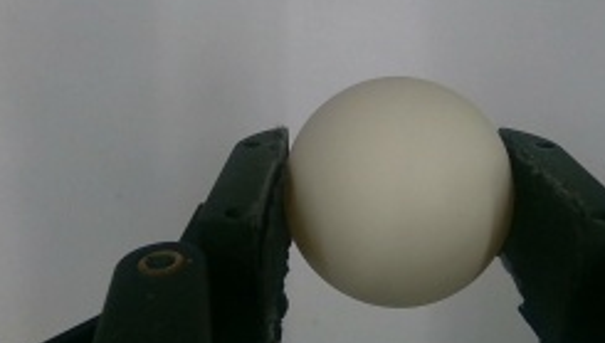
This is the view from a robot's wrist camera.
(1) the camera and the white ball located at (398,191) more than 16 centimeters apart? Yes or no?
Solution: no
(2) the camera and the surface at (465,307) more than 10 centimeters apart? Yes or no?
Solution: yes
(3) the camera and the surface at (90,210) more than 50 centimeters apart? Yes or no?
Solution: no
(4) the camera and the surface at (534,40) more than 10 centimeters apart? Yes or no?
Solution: yes
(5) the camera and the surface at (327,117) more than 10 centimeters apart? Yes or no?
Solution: no
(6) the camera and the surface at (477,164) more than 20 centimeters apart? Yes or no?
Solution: no
